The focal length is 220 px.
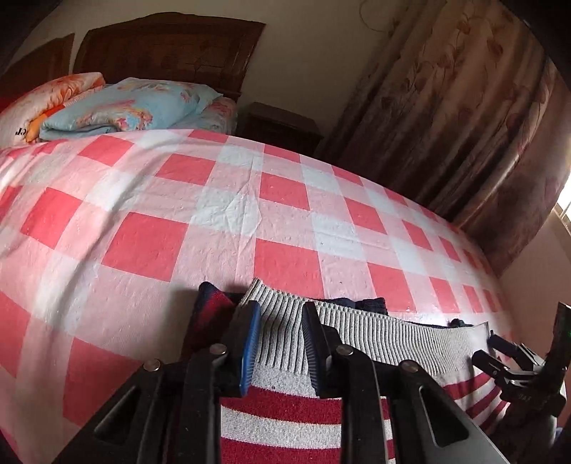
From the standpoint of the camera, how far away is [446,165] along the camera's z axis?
20.93 inches

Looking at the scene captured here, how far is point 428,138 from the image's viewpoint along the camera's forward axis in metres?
0.609

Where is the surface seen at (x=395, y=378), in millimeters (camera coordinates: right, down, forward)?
(43, 48, 63)

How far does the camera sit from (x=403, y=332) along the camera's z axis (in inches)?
5.96

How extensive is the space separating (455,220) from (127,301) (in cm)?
70.2

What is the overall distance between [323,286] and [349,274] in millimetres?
34

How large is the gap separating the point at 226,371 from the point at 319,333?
43 millimetres

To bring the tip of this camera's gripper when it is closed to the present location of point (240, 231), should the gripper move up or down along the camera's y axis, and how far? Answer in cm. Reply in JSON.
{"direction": "up", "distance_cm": 4.9}

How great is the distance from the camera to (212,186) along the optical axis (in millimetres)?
206

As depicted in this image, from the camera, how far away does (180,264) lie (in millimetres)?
141

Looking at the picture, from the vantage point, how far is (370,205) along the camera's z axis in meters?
0.299

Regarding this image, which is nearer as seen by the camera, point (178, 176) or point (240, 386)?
point (240, 386)

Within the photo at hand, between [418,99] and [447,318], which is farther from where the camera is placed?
[418,99]

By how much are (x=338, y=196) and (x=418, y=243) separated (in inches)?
5.72

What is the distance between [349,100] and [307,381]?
1662mm

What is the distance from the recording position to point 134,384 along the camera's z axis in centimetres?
5.3

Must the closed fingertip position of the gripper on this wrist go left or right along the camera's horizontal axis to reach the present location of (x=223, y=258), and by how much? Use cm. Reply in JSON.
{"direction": "left", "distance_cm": 4.2}

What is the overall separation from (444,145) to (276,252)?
2.567 feet

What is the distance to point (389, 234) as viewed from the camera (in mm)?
266

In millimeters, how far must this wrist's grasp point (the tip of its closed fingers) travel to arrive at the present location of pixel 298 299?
20

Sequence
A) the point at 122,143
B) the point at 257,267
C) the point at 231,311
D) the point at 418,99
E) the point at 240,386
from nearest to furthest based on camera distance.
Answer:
1. the point at 240,386
2. the point at 231,311
3. the point at 257,267
4. the point at 122,143
5. the point at 418,99

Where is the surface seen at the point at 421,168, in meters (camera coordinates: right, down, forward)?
(0.524, -0.303, 0.659)

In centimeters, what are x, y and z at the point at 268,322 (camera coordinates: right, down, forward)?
(-0.7, 4.4, 12.8)

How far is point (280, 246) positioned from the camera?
0.185m

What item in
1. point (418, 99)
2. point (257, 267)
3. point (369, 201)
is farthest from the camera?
point (418, 99)

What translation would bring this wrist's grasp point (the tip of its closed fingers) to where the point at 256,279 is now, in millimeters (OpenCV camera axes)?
(-17, -14, 17)

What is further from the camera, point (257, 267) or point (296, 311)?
point (257, 267)
